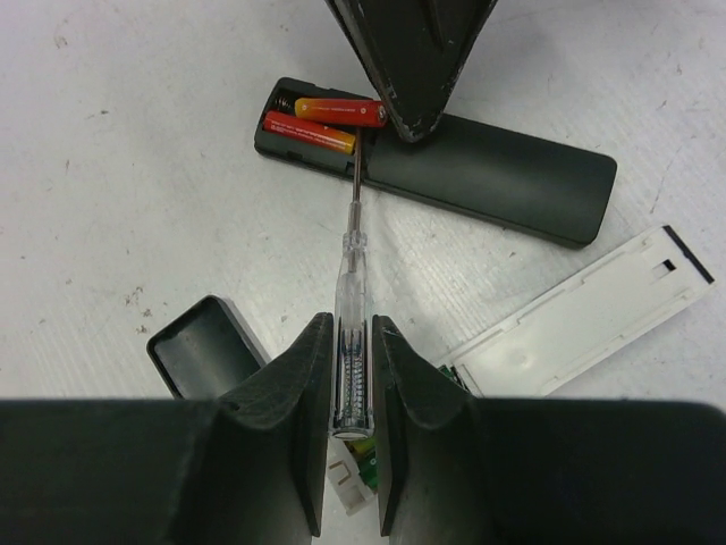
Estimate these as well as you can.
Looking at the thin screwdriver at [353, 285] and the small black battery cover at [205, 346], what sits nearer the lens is the thin screwdriver.
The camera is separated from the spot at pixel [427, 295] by eighteen centimetres.
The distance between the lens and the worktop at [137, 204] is twenty-one centimetres.
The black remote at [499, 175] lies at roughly eighteen centimetres from the camera.
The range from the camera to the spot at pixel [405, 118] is sixteen centimetres.
